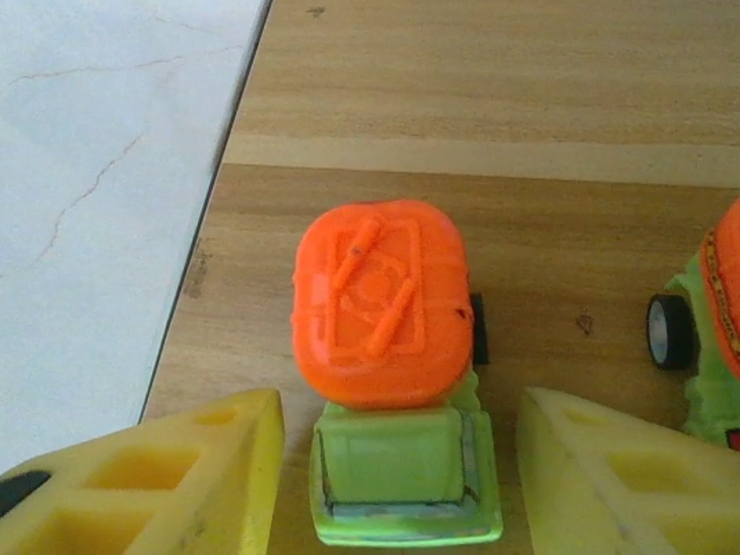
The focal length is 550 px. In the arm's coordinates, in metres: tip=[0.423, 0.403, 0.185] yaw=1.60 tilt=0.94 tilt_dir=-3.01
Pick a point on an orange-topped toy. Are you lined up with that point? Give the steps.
Orange-topped toy: at (375, 307)
Spot straight below the gripper: (402, 417)
Offset right in the image ≈ 0.001 m
Offset up in the image ≈ 0.010 m
Image right, in the arm's axes = (cos(yaw), sin(yaw)) = (cos(1.60), sin(1.60)) = (-0.029, 1.000)
Image up, in the arm's axes = (-sin(yaw), cos(yaw)) = (-1.000, -0.029)
Move = offset right · image right + offset up · image up = 0.001 · (-0.029, 1.000) + 0.010 · (-1.000, -0.029) = (-0.010, 0.001) m
Goal = tip + move = (0.423, 0.403) + (-0.010, 0.001) = (0.413, 0.404) m
Distance to move = √((-0.010)² + 0.001²) = 0.010 m
Lined up (within 0.02 m)? 0.010 < 0.02, so yes
